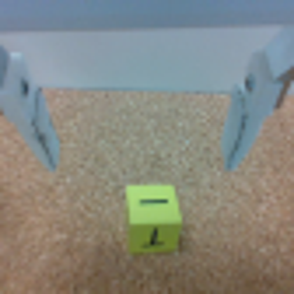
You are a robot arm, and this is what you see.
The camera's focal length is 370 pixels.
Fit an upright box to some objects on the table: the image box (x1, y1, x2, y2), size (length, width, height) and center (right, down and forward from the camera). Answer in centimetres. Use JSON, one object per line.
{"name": "yellow cube", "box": [126, 186, 182, 252], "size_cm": [3.6, 3.2, 3.5], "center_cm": [0.3, 5.2, 26.1]}

